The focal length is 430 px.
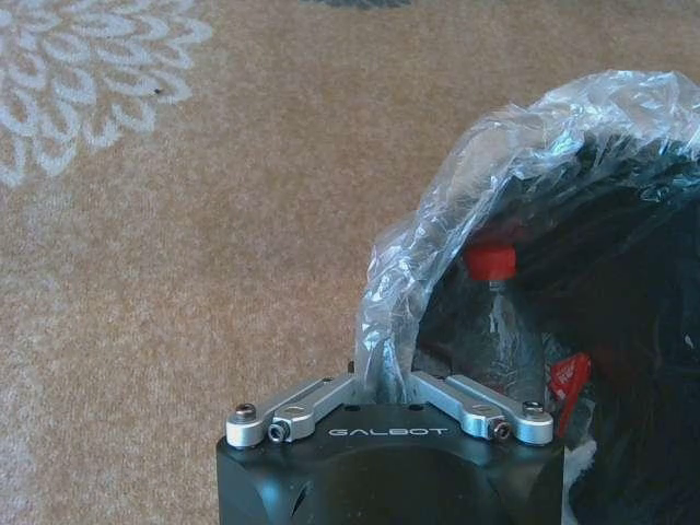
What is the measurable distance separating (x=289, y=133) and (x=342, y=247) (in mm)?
151

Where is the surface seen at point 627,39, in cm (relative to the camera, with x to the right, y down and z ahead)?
(42.3, -35.1, 65.6)

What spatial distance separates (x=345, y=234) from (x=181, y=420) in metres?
0.234

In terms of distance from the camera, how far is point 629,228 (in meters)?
0.224

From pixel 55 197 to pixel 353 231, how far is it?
11.65 inches

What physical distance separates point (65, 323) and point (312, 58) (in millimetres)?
404

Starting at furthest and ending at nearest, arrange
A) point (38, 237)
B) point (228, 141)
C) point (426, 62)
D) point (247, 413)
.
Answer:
point (426, 62) → point (228, 141) → point (38, 237) → point (247, 413)

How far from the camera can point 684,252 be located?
22.1 centimetres

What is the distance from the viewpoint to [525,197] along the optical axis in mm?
180

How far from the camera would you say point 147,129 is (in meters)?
0.461

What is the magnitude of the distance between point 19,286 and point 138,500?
21.6 centimetres

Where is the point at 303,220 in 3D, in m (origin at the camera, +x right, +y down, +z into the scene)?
(-0.051, -0.050, 0.454)

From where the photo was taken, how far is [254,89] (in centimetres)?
50.4

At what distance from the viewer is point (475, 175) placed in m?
0.160

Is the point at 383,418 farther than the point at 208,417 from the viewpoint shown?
No

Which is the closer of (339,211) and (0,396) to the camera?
(0,396)

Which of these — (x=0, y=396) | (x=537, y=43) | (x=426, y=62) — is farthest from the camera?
(x=537, y=43)

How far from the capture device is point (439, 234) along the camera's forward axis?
158 mm

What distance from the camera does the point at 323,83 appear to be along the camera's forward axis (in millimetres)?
525

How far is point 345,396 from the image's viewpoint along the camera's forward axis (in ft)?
0.533

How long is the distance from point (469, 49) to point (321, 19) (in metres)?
0.206

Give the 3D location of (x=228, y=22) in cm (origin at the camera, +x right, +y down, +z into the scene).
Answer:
(-15.5, -30.7, 53.4)

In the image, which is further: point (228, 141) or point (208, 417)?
point (228, 141)
